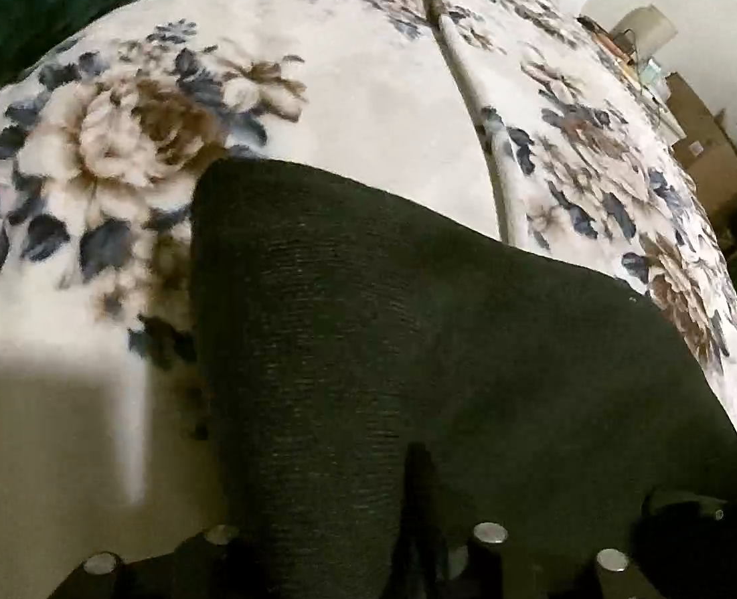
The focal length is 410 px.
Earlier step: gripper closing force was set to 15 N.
What's the depth of the floral blanket at pixel (11,363) in this frame?
Answer: 3.8 in.
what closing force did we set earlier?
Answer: 15 N
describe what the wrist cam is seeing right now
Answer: A dark piece of fabric with a ribbed section lies on a cream surface printed with large flowers and dark leaves. Parts of the gripper show along the bottom edge. A cardboard box and some clutter are visible in the upper right corner.
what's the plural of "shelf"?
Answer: The plural of "shelf" is "shelves".
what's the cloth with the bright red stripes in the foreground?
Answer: The cloth in the foreground has no red stripes; it's plain and very dark.
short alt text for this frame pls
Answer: Dark cloth on a floral bedspread
Could you figure out which of the spot at (438,524) and the spot at (454,85) is farther away?
Answer: The spot at (454,85).
